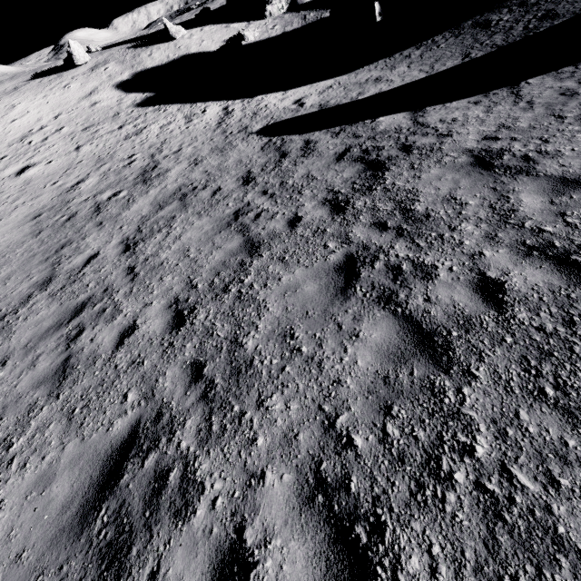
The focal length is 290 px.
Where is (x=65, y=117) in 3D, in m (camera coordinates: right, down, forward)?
(-16.05, -12.35, 20.75)

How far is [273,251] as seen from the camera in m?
5.91

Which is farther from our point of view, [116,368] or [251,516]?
[116,368]

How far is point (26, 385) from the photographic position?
5000 mm

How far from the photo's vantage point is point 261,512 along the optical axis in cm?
270

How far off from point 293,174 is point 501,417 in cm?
798

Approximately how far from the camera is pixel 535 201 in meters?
4.75

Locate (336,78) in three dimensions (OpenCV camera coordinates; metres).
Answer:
(2.77, -12.80, 17.55)

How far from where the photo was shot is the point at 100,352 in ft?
16.8

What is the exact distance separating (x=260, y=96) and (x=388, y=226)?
57.6 feet

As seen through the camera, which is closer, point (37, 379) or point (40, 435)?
point (40, 435)

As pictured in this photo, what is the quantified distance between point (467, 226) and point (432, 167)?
2638 mm

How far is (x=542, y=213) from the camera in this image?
4.50 m

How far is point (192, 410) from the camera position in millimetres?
3729

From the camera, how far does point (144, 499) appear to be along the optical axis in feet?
10.2

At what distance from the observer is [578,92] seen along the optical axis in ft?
24.1

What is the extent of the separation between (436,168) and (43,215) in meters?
13.9

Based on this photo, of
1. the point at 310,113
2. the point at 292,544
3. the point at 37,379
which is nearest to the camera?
the point at 292,544

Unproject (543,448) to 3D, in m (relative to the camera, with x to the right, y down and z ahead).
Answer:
(2.10, 1.31, 2.41)

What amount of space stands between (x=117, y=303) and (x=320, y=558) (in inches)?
226

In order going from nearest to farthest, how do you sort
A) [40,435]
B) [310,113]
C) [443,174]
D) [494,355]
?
[494,355] → [40,435] → [443,174] → [310,113]

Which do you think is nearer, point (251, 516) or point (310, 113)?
point (251, 516)

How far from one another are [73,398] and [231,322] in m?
2.66
